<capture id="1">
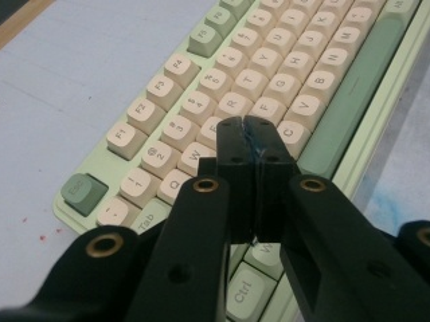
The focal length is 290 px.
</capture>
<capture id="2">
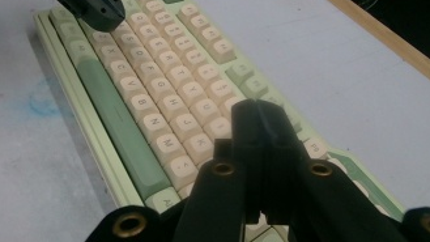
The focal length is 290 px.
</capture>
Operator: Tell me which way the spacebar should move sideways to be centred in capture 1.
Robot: left
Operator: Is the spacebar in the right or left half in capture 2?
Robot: left
